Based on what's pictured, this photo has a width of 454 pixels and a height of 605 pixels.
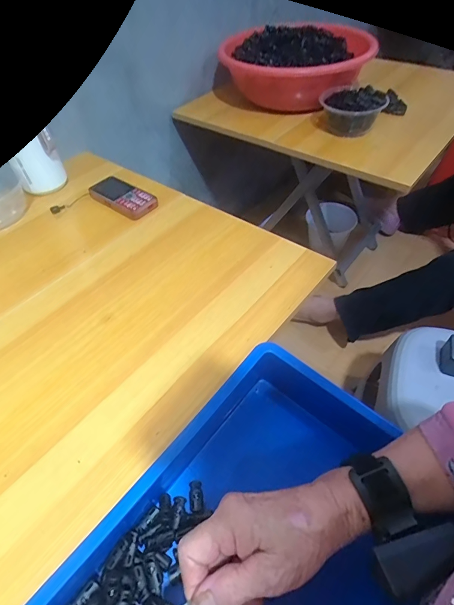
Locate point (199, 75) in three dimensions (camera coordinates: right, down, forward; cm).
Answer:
(-7.4, -60.6, 95.7)

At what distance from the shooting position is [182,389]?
392 mm

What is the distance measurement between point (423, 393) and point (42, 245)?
672 millimetres

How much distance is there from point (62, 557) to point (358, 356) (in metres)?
0.867

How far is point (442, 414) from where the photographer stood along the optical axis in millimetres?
324

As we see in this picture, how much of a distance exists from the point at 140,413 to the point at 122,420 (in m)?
0.019

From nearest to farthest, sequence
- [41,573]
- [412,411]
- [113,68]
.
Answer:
[41,573]
[412,411]
[113,68]

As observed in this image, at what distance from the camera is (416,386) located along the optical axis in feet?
1.999

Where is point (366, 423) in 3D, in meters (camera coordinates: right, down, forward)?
(0.143, 0.125, 0.369)

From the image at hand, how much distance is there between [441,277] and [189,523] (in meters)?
0.731

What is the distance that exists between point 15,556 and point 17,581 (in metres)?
0.020

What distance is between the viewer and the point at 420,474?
11.22 inches

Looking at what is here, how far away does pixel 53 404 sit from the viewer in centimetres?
38.9

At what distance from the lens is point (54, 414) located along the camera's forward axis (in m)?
0.381

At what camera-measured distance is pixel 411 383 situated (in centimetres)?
61.2

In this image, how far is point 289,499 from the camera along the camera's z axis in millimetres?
283

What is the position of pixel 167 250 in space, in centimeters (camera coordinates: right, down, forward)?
(-9.2, -8.0, 54.8)

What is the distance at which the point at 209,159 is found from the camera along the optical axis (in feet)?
4.379

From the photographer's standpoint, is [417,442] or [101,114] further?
[101,114]

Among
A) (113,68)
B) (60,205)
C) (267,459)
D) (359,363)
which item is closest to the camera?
(267,459)

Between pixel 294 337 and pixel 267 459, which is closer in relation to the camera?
pixel 267 459

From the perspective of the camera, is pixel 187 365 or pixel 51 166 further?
pixel 51 166

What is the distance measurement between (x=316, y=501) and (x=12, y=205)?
653 mm
